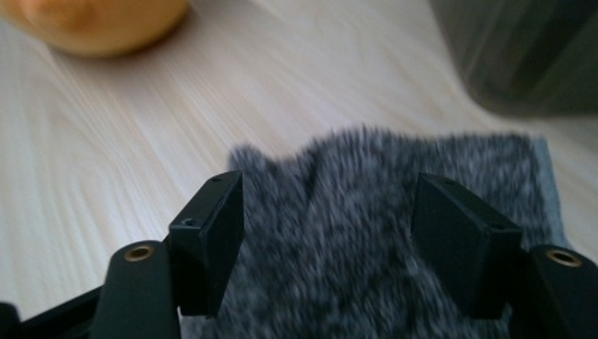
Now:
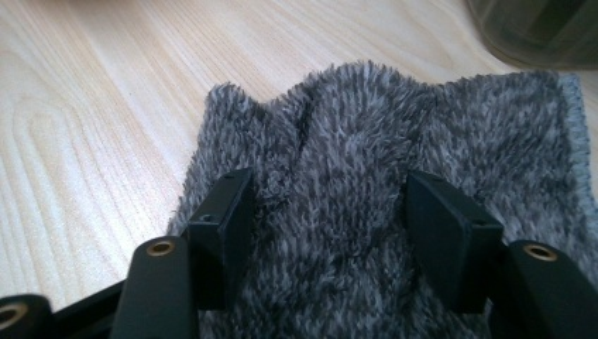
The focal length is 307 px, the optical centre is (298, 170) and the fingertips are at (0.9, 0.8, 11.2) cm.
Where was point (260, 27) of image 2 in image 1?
[272, 87]
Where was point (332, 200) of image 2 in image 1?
[334, 250]
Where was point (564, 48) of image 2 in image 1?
[542, 99]
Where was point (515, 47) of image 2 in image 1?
[498, 98]
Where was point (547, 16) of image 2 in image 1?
[526, 68]
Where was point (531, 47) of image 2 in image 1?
[512, 98]
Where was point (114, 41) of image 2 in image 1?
[147, 102]
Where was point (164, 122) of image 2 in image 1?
[191, 176]
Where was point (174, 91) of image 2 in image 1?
[199, 148]
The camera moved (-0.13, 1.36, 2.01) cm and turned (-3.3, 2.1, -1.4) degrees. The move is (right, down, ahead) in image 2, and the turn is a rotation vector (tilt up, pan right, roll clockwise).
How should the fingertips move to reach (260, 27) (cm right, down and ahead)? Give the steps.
In image 1: (272, 87)
Lens distortion: small
With the camera's turn undone = (272, 87) rotated by (3.3, -2.1, 1.4) degrees = (262, 67)
Disparity in y = 67 - 27 = 40 px
Pixels from centre = 67 - 170 = -103 px
Depth = (focal length * move down - pixels from centre * move ahead) / disparity = (307 * 1.36 - (-103) * 2.01) / 40 = (417.52 - (-207.03)) / 40 = 624.55 / 40 = 15.6 cm
Right of the camera = (x - centre x) * depth / focal length = (260 - 298) * 15.6 / 307 = -1.9 cm
Down from the camera = (y - centre y) * depth / focal length = (27 - 170) * 15.6 / 307 = -7.3 cm
Offset = (right, down, depth) - fingertips = (-1.9, -7.3, 15.6) - (0.9, 0.8, 11.2) = (-2.8, -8.1, 4.4) cm
Would the fingertips close on that exact spot? no
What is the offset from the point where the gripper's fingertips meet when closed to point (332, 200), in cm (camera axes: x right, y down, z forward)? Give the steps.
In image 1: (334, 250)
Lens distortion: small
With the camera's turn undone = (334, 250) rotated by (3.3, -2.1, 1.4) degrees = (321, 232)
Disparity in y = 232 - 200 = 32 px
Pixels from centre = 232 - 170 = 62 px
Depth = (focal length * move down - pixels from centre * move ahead) / disparity = (307 * 1.36 - 62 * 2.01) / 32 = (417.52 - 124.62) / 32 = 292.9 / 32 = 9.2 cm
Right of the camera = (x - centre x) * depth / focal length = (332 - 298) * 9.2 / 307 = 1.0 cm
Down from the camera = (y - centre y) * depth / focal length = (200 - 170) * 9.2 / 307 = 0.9 cm
Offset = (right, down, depth) - fingertips = (1.0, 0.9, 9.2) - (0.9, 0.8, 11.2) = (0.1, 0.1, -2.0) cm
Would the fingertips close on that exact spot? yes
